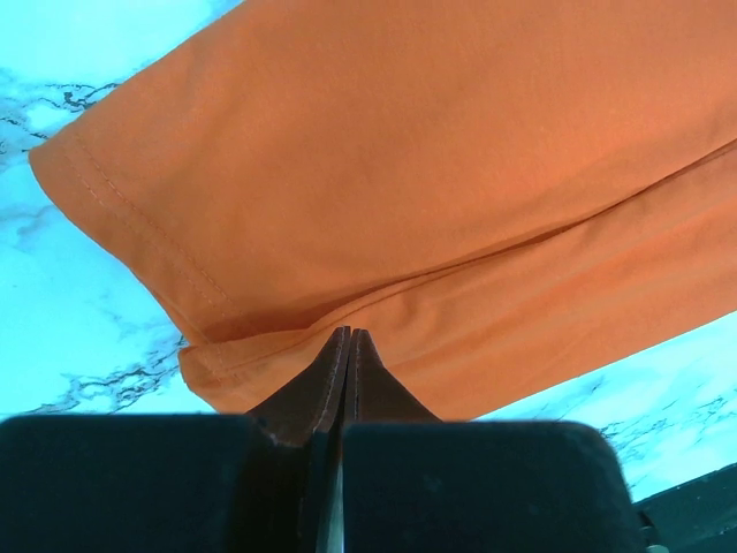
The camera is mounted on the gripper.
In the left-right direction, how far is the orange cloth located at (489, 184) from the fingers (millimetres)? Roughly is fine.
right 53
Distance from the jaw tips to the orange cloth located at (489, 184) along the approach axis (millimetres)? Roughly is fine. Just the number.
62
